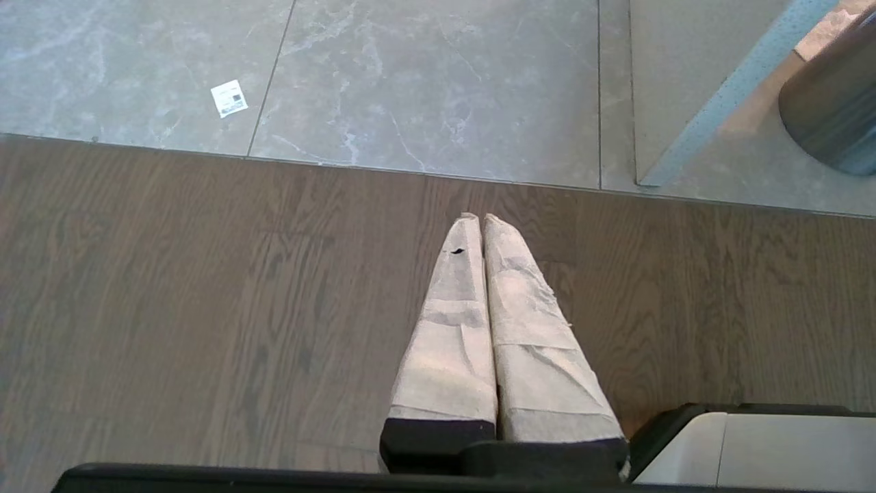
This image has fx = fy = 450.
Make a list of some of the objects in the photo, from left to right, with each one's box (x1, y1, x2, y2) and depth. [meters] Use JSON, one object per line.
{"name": "gray panel", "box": [0, 0, 292, 155], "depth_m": 0.862}
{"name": "white paper tag", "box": [211, 79, 248, 118], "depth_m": 0.841}
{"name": "gray panel", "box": [253, 0, 599, 188], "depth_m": 0.842}
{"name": "gray panel", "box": [634, 412, 727, 486], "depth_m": 0.404}
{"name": "gray panel", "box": [718, 414, 876, 492], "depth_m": 0.397}
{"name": "metal cylinder", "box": [778, 5, 876, 175], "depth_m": 0.727}

